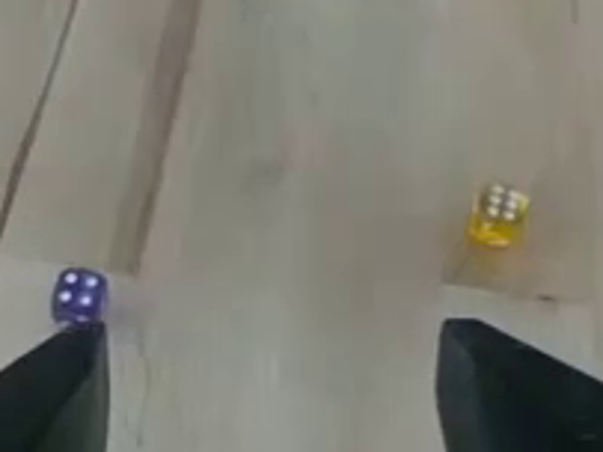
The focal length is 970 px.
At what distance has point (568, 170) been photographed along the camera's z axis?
316 mm

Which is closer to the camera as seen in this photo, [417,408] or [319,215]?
[417,408]

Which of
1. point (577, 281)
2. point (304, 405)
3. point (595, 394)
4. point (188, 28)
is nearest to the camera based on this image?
point (595, 394)

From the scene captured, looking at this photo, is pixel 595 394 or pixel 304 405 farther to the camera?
pixel 304 405

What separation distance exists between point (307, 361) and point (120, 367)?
52 millimetres

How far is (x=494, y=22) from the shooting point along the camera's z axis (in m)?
0.347

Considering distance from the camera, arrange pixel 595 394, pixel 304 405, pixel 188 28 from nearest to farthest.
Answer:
pixel 595 394 < pixel 304 405 < pixel 188 28

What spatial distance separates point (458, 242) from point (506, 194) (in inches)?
0.78

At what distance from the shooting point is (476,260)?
0.968 ft

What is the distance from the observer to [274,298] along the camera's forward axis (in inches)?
11.10

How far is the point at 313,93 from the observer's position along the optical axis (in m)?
0.323

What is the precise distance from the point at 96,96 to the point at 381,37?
10.2cm

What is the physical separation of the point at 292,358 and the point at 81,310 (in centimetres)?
6.1

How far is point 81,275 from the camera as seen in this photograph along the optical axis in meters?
0.275

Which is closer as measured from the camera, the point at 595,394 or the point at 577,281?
the point at 595,394

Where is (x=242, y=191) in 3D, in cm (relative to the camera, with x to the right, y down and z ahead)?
(-1.9, -1.1, 30.0)

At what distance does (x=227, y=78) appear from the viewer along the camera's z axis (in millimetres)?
323

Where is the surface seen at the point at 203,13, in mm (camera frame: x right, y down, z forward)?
(-35, -75, 338)

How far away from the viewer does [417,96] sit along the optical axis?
12.86 inches

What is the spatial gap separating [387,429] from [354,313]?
0.035 metres

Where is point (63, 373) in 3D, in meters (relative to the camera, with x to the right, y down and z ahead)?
(-0.022, 0.014, 0.089)

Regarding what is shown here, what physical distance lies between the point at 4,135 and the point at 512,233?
161 millimetres

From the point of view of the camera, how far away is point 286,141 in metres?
0.312
